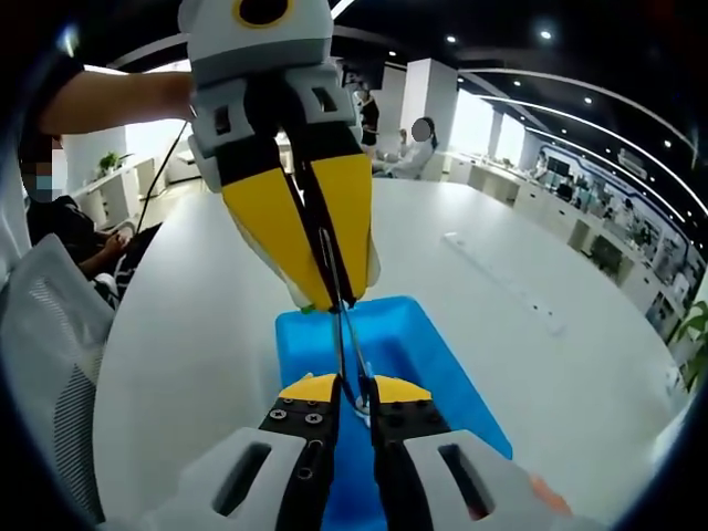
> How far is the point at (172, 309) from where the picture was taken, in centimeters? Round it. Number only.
22
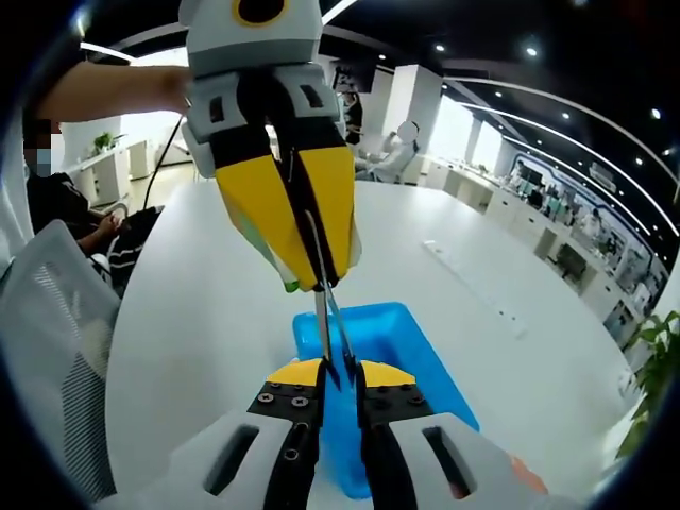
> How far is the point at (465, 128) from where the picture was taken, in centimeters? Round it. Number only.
394
